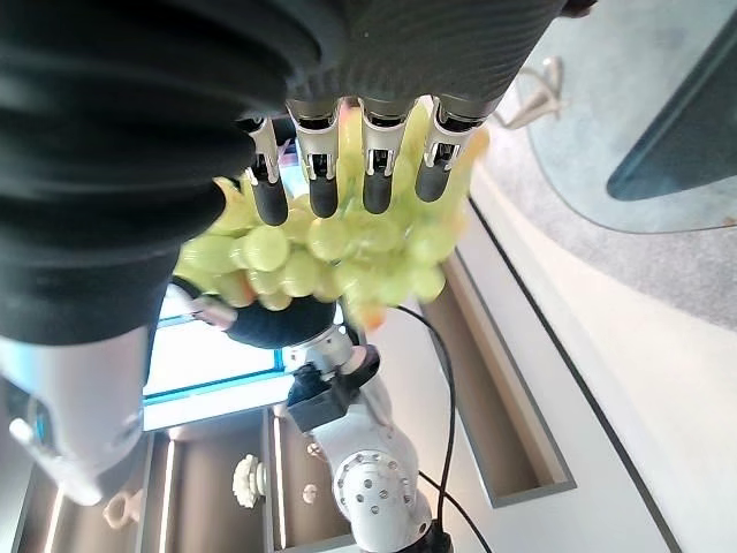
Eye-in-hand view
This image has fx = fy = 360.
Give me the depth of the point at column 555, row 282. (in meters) 1.433 m.
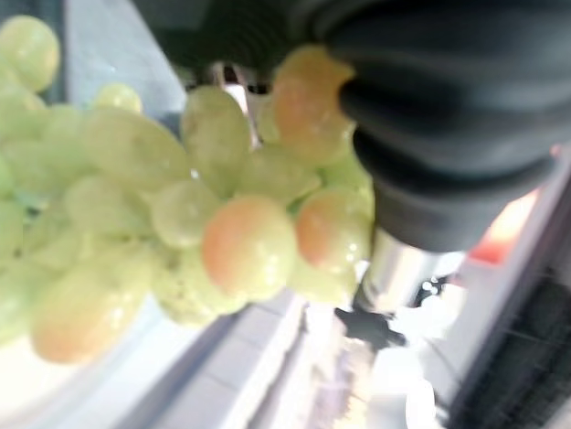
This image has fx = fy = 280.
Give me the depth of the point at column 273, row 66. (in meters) 0.081 m.
